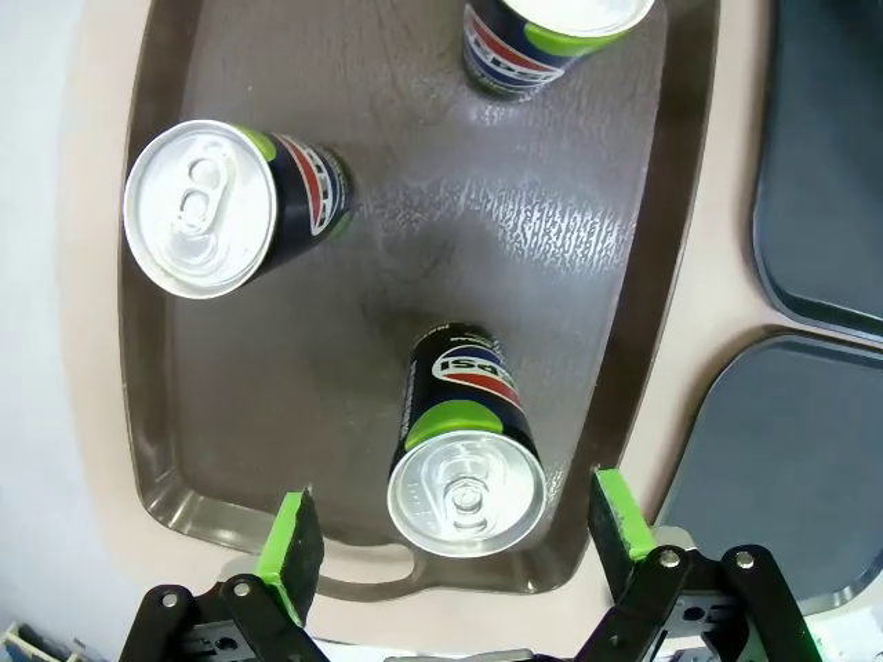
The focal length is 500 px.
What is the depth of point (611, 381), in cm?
26.5
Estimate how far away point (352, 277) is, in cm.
25.5
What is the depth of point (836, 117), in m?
0.217
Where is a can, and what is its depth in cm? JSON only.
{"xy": [467, 479], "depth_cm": 15.4}
